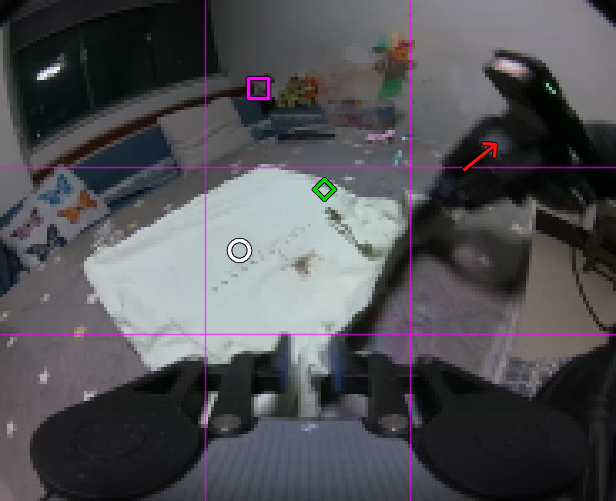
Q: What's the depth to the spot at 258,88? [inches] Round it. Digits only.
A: 84
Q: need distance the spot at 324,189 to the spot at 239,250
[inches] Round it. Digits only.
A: 7
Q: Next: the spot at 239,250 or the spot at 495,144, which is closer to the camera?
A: spot at 495,144
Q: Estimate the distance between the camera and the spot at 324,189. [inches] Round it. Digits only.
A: 17
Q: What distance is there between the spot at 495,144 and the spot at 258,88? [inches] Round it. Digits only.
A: 99
